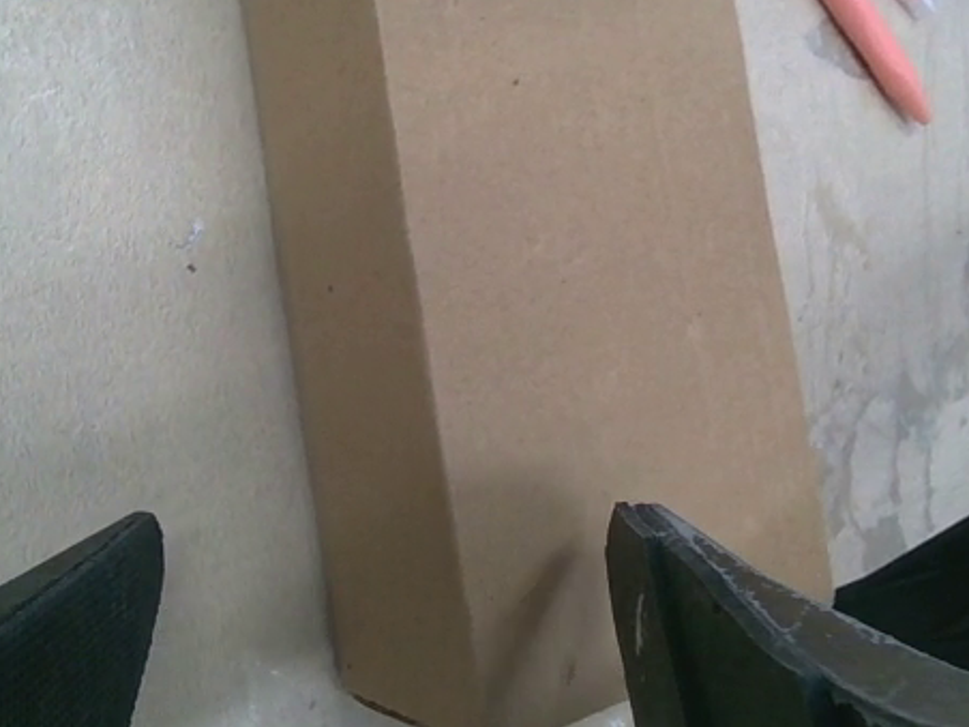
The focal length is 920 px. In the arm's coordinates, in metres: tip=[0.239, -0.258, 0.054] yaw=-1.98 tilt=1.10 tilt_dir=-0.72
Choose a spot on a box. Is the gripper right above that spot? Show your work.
Box: at (543, 335)
Going straight down, the gripper lands at: (292, 522)
Offset right in the image ~ 0.022 m
Offset up in the image ~ 0.031 m
Image right, in the arm's axes = (cos(yaw), sin(yaw)) = (cos(-1.98), sin(-1.98)) = (-0.398, -0.917)
Image up, in the arm's axes = (-sin(yaw), cos(yaw)) = (0.917, -0.398)
Move = offset right * image right + offset up * image up = 0.022 * (-0.398, -0.917) + 0.031 * (0.917, -0.398) = (0.020, -0.033) m
Goal = tip + move = (0.239, -0.258) + (0.020, -0.033) = (0.259, -0.291) m
Distance to move = sqrt(0.020**2 + (-0.033)**2) = 0.039 m
Lined up (within 0.02 m)? 0.039 >= 0.02, so no
